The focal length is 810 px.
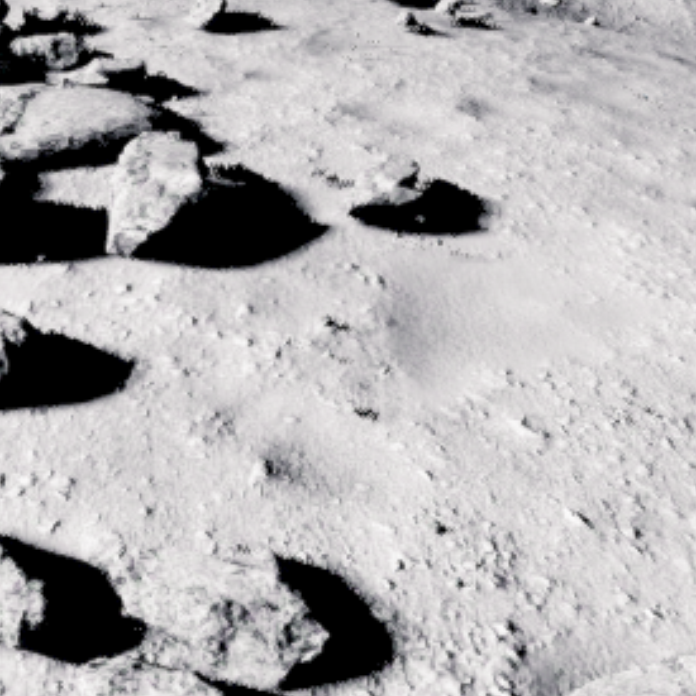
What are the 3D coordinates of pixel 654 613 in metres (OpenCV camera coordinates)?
(1.01, 0.92, 2.92)

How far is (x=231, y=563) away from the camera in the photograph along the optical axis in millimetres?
2642

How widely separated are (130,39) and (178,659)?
811 cm

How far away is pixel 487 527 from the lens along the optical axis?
3.17m

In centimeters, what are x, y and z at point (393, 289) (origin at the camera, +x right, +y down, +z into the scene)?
(21, -29, 475)

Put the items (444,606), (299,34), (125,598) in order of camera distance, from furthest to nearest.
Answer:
(299,34), (444,606), (125,598)

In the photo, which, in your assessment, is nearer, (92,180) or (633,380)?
(633,380)

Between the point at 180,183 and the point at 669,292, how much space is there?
282 cm

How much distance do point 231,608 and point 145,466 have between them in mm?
980

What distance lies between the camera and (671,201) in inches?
250

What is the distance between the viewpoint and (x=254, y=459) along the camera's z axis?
3338 mm

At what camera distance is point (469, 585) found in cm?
290

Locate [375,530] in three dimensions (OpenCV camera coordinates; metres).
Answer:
(0.09, 0.70, 3.07)

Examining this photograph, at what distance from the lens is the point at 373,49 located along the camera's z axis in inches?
366

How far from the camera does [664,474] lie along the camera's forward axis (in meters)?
3.62

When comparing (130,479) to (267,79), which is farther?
(267,79)

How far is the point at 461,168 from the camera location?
21.3 ft

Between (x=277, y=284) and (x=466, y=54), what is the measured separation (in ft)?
18.3

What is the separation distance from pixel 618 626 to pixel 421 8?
10.6m

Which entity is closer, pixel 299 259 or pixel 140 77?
pixel 299 259

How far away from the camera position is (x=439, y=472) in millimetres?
3421

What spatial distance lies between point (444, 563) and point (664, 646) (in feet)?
2.38

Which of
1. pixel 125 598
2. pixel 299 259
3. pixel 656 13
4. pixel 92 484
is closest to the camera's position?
pixel 125 598
